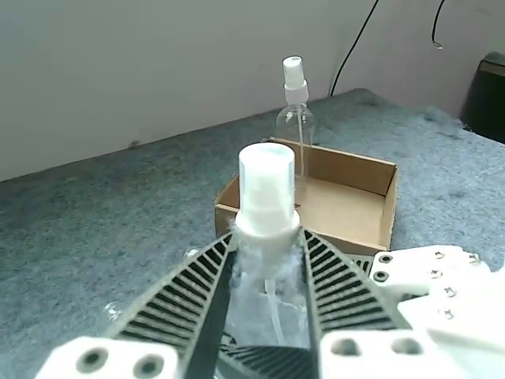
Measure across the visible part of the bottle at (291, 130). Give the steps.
Real size ≈ 4.0 cm
Edge pixels: (276, 130), (313, 132)
Size in pixels = √((313 - 276)² + (132 - 130)²) = 37 px
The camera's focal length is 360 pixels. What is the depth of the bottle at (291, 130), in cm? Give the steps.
Depth = focal length · real size / size in pixels = 360 · 4.0 / 37 = 38.9 cm
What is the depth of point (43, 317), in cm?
26.8
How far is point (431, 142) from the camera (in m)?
0.54
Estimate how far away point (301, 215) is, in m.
0.38
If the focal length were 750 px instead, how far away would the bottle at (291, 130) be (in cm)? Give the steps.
Depth = focal length · real size / size in pixels = 750 · 4.0 / 37 = 81.1 cm
